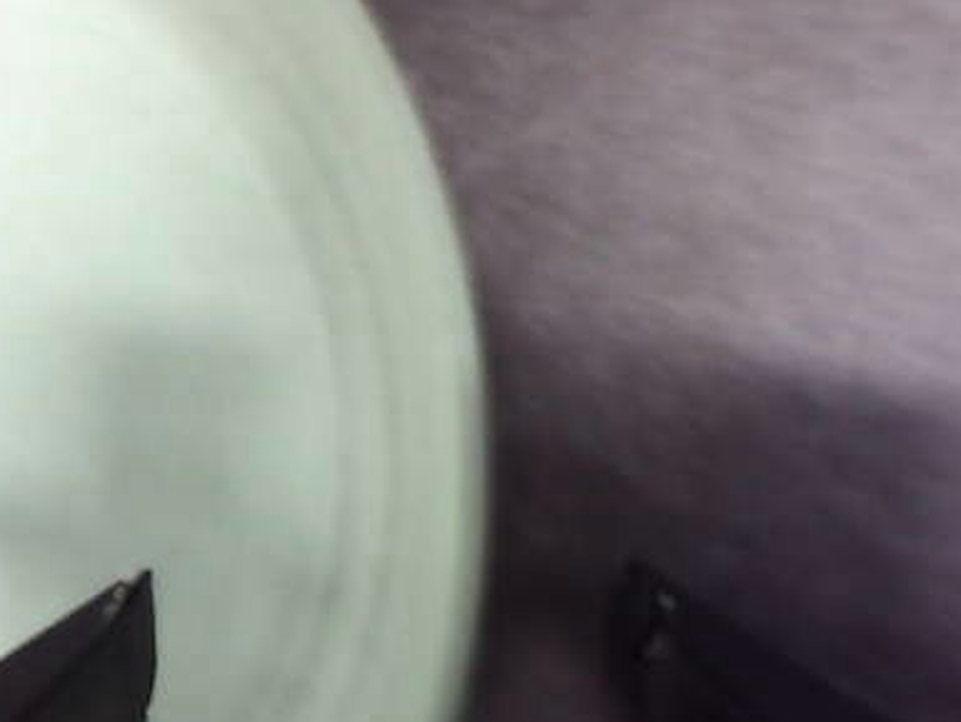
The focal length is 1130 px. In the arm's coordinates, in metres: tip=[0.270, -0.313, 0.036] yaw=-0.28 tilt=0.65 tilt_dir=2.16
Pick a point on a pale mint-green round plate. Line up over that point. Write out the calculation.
Pale mint-green round plate: pixel (23, 273)
Spot straight below the gripper: (460, 626)
Gap right in the image: about -0.070 m
Gap up in the image: about 0.048 m
Image right, in the arm's axes = (cos(yaw), sin(yaw)) = (cos(-0.28), sin(-0.28)) = (0.961, -0.276)
Image up, in the arm's axes = (-sin(yaw), cos(yaw)) = (0.276, 0.961)
Move = gap right * image right + gap up * image up = -0.070 * (0.961, -0.276) + 0.048 * (0.276, 0.961) = (-0.054, 0.065) m
New position = tip + move = (0.270, -0.313) + (-0.054, 0.065) = (0.216, -0.248) m
Length of the move = sqrt((-0.054)^2 + 0.065^2) = 0.085 m
Lined up to begin with (within 0.02 m)? 0.085 >= 0.02, so no
